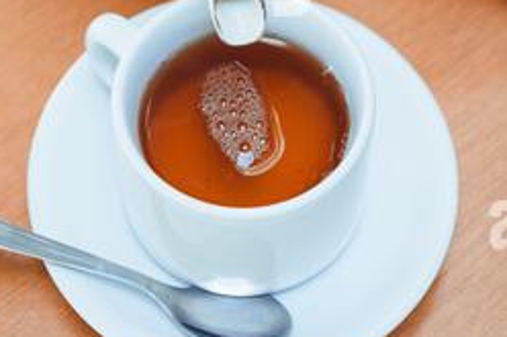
What's the actual width across the white teacup, in mm? No need to be exact. Use a full sentence.

The white teacup is approximately 92mm in width.

How far apart are the spoon handle near [29, 244] and the teaspoon near [174, 301] in real space, point to point, in mm? No need to be exact. Use a full sentence.

The spoon handle near [29, 244] and the teaspoon near [174, 301] are 54mm apart.

